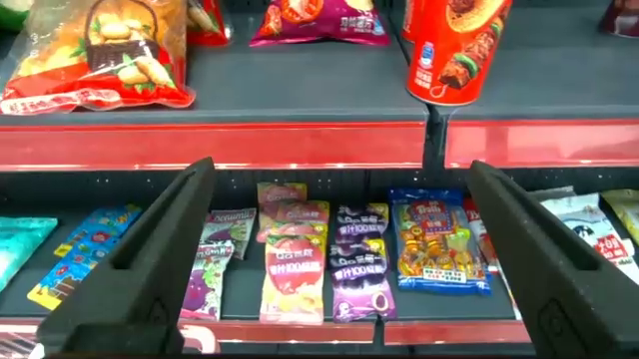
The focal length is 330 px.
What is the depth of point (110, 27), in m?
0.281
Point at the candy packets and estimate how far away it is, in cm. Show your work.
Location: (348, 264)
Edge pixels: (328, 264), (386, 260)
Size in the image = sqrt((386 - 328)**2 + (264 - 260)**2) = 58 px
Real size ~ 11.1 cm
Distance from the camera = focal length * real size / size in the image = 330 * 11.1 / 58 = 63.2 cm
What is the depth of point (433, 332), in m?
0.560
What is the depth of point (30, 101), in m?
0.280
